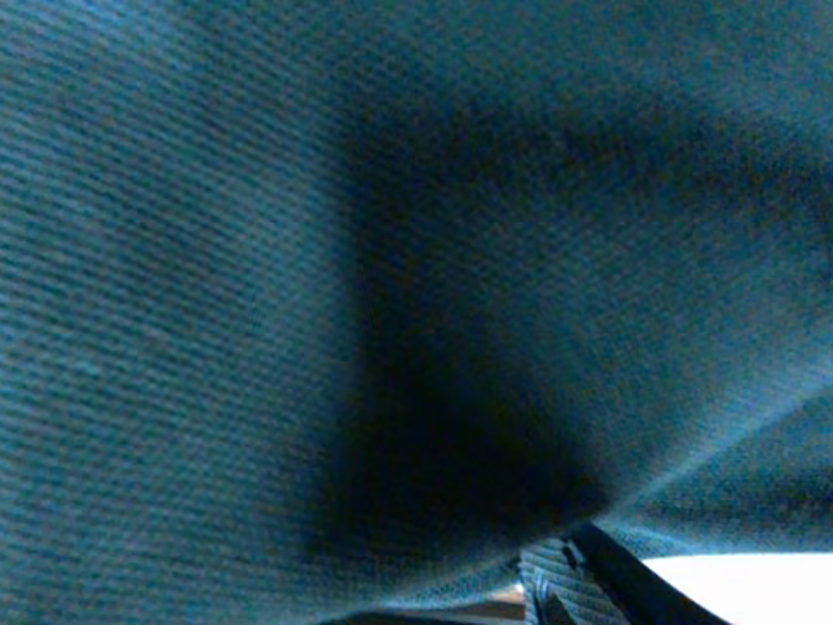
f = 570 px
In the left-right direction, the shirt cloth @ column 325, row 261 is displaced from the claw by 3 mm to the left.
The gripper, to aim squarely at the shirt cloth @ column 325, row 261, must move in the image up.
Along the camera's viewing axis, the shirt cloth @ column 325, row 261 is 70 mm out.
